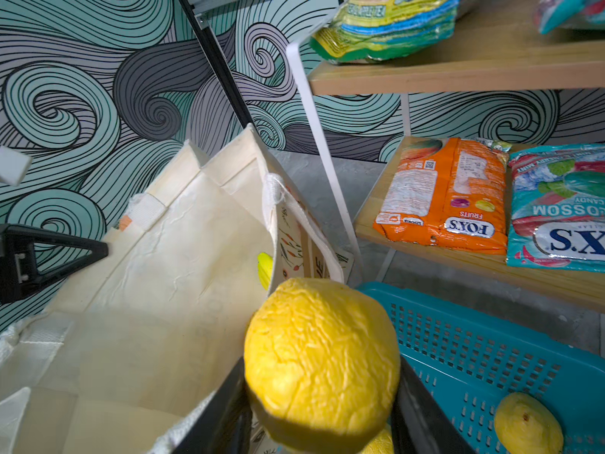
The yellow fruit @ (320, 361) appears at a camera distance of 3 inches.
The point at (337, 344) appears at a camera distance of 3 inches.
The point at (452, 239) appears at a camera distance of 10 inches.
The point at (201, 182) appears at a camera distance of 13 inches.
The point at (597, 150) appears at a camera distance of 9 inches.
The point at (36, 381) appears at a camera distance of 9 inches.
